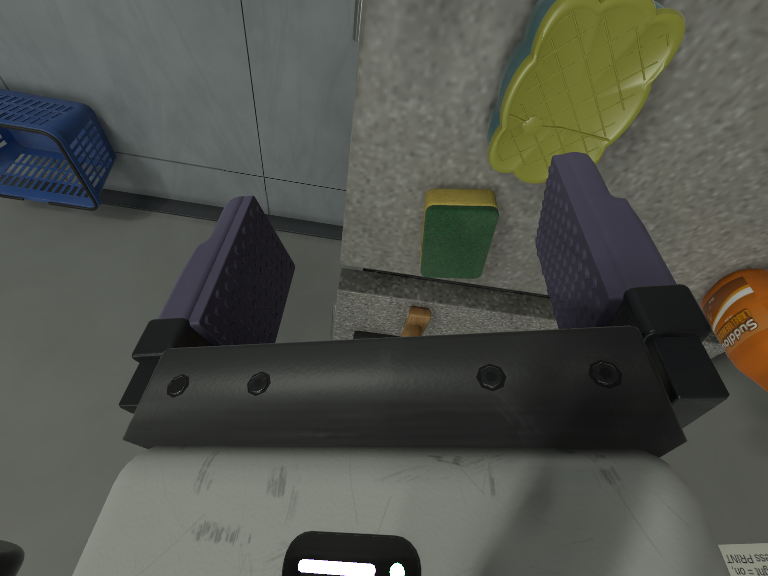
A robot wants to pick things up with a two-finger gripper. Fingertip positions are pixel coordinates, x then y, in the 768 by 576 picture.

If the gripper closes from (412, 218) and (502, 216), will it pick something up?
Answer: Yes

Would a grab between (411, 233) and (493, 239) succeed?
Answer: Yes

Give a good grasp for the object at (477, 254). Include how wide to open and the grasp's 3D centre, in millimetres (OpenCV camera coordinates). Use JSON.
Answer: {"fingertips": [[411, 229], [496, 231]], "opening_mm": 86, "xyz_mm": [71, -59, 366]}

